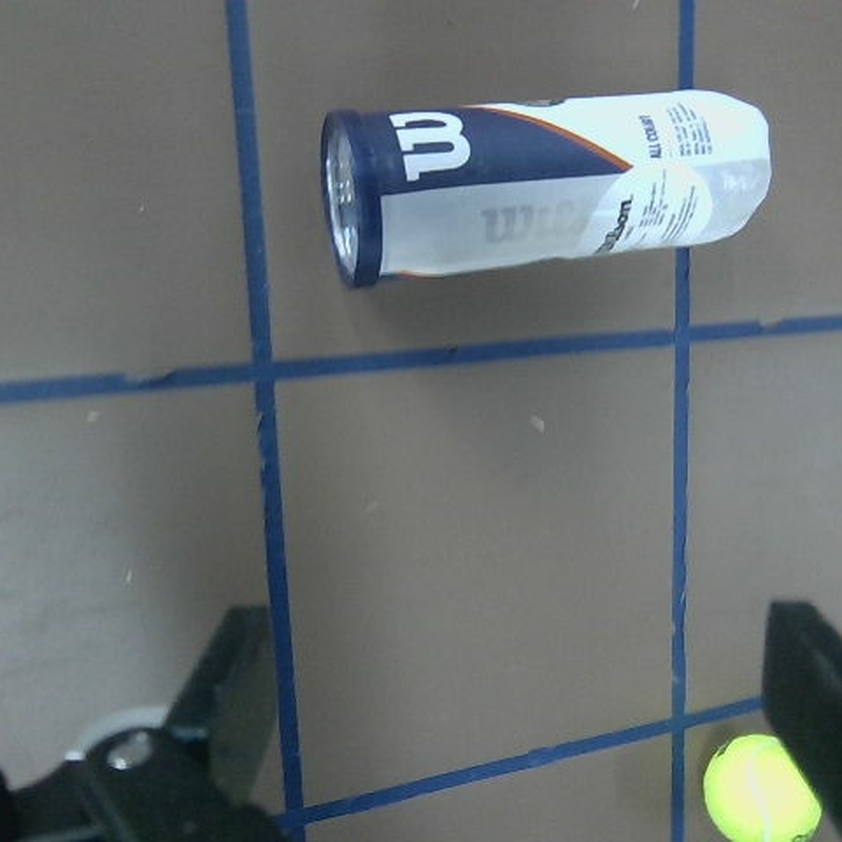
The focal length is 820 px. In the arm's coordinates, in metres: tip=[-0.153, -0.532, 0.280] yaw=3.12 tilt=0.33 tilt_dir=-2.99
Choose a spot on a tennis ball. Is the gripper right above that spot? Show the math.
Tennis ball: pixel (756, 797)
Spot straight below the gripper: (322, 420)
Gap right in the image ≈ 0.236 m
Gap up in the image ≈ -0.230 m
Image right, in the arm's axes = (cos(yaw), sin(yaw)) = (cos(3.12), sin(3.12)) = (-1.000, 0.022)
Image up, in the arm's axes = (-sin(yaw), cos(yaw)) = (-0.022, -1.000)
Move = gap right × image right + gap up × image up = 0.236 × (-1.000, 0.022) + (-0.230) × (-0.022, -1.000) = (-0.231, 0.235) m
Goal = tip + move = (-0.153, -0.532) + (-0.231, 0.235) = (-0.384, -0.297) m
Distance to move = √((-0.231)² + 0.235²) = 0.330 m
Lined up (within 0.02 m)? 0.330 ≥ 0.02, so no
